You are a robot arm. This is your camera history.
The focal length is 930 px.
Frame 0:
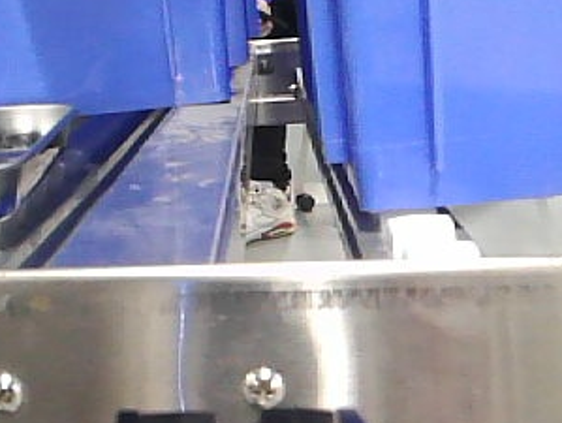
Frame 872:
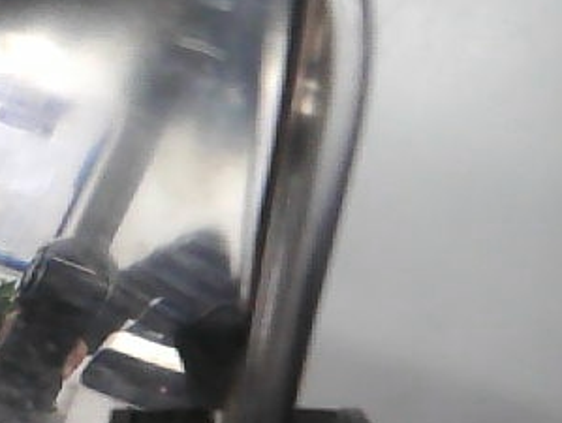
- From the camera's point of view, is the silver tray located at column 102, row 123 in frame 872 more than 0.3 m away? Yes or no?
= no
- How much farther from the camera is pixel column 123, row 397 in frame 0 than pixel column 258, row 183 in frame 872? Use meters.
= 0.058
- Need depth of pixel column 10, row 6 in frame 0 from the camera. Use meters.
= 0.468
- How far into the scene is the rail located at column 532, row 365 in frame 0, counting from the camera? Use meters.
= 0.217
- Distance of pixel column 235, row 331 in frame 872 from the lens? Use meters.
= 0.153
